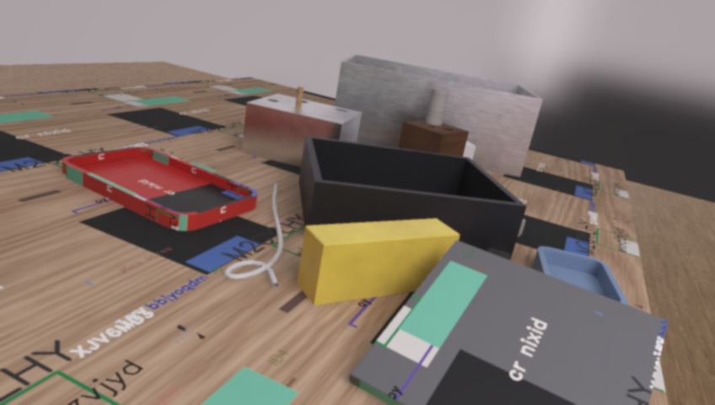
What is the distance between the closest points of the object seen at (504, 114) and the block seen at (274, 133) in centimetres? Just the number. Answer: 7
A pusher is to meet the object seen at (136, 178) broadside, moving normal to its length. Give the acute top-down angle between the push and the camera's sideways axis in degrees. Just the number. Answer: 63
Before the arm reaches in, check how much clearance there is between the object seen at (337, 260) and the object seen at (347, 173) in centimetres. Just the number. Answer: 4
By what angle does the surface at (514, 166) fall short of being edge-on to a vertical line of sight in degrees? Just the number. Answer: 0
